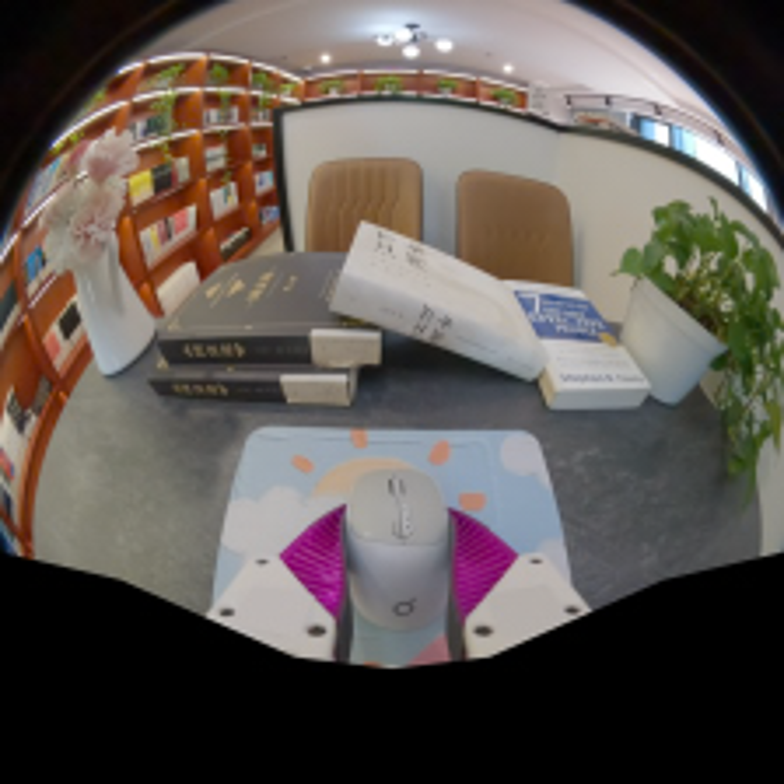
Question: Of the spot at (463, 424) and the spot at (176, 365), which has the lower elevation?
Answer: spot at (463, 424)

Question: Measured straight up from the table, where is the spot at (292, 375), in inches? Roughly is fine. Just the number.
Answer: 1

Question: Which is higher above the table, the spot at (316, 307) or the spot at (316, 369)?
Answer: spot at (316, 307)

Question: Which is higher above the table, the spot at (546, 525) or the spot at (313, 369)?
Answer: spot at (313, 369)

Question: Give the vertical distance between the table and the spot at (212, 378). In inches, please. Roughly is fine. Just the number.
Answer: 1

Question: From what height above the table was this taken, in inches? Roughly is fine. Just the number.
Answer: 8

